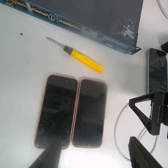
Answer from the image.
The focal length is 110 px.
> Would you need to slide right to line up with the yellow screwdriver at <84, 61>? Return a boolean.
False
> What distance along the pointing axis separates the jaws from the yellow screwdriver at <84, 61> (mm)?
Looking down the gripper's axis, the fingertips are behind the yellow screwdriver at <84, 61> by 199 mm.
